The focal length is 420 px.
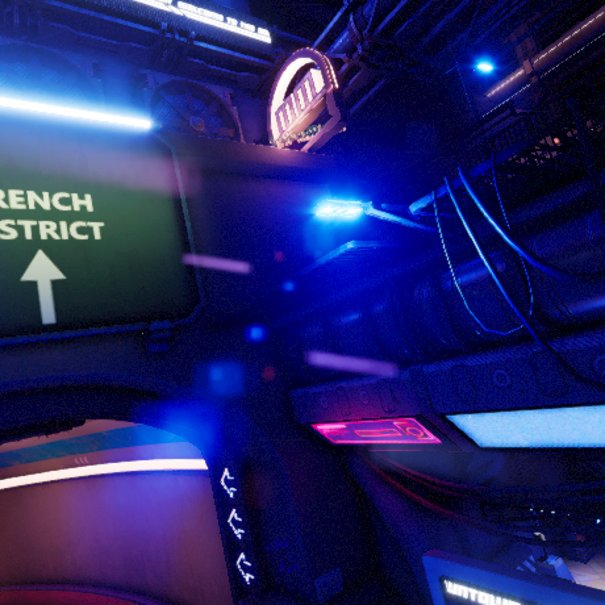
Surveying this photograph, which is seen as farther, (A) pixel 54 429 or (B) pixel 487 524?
(A) pixel 54 429

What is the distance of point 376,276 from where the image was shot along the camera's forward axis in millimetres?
9342

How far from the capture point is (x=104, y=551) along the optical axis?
954 inches

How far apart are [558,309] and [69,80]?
15.7 m

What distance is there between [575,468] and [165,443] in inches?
829

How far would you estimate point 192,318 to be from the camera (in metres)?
10.8

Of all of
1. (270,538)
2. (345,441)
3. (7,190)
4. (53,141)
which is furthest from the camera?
(270,538)

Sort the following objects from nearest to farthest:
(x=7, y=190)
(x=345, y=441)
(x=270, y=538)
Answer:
(x=7, y=190)
(x=345, y=441)
(x=270, y=538)

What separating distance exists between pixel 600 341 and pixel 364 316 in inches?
179

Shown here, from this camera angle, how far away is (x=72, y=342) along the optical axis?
9.72 m

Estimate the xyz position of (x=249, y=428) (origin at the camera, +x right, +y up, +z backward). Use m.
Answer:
(-1.61, -3.71, -12.26)

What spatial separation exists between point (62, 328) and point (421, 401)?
26.2ft

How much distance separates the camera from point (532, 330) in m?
4.68

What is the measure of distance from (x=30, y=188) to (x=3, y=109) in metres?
1.97

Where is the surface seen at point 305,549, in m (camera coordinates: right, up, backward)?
(0.05, -6.93, -11.75)

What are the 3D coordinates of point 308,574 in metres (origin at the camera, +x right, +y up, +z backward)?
(0.12, -7.54, -11.62)

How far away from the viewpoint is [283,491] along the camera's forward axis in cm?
1226

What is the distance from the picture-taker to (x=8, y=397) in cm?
1071

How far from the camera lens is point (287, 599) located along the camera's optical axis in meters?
12.4

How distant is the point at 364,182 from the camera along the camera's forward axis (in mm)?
27929

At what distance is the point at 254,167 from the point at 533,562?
15605mm

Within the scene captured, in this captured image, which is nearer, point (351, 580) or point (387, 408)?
point (387, 408)

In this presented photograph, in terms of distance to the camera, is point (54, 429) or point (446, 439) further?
point (54, 429)
